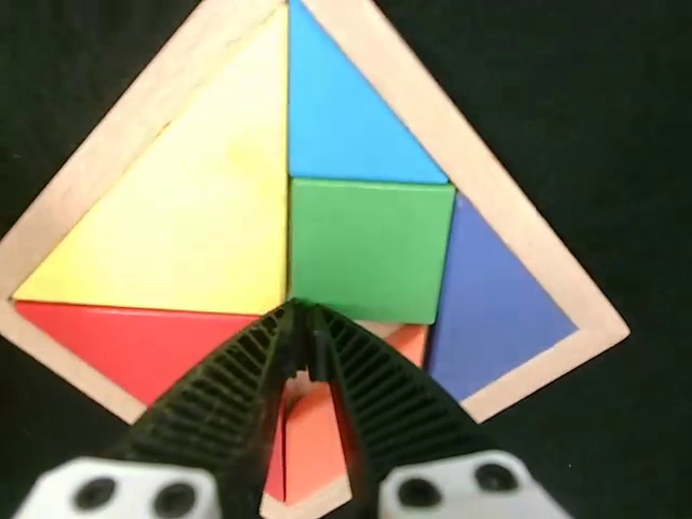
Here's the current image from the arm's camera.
What's the distance from my viewpoint to the blue triangle @ (346, 120)?
=> 111 mm
Find the distance between the green square @ (368, 248) and the camera.
=> 126 mm
What depth would a depth sensor at the camera report for the point at (581, 91)?
=> 109 mm
How long would a straight line from the point at (134, 178) to the blue triangle @ (346, 120) be?
=> 52 mm
Need depth of the point at (572, 47) from the camera.
=> 105 mm
